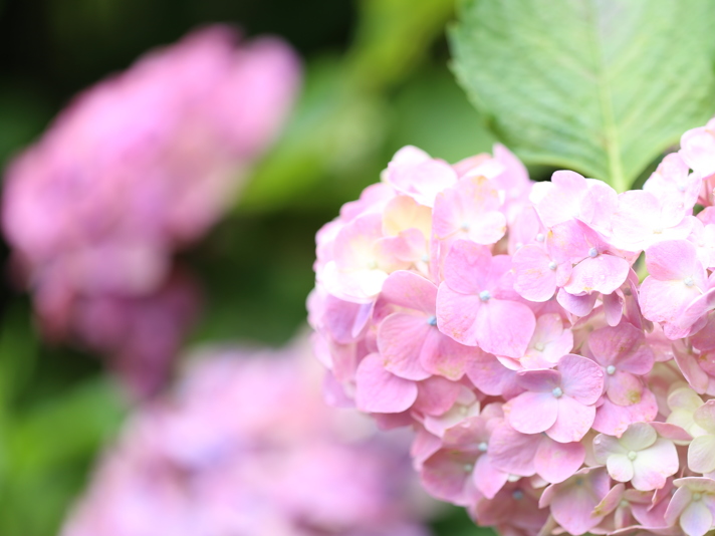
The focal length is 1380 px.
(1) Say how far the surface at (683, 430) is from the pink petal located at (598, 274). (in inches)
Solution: 2.0 in
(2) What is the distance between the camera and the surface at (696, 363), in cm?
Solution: 39.2 cm
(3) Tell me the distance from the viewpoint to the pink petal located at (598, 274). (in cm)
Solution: 37.7 cm
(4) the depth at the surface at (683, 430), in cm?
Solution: 39.1 cm
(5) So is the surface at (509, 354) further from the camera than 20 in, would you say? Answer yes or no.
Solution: No
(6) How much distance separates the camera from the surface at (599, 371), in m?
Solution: 0.384 m
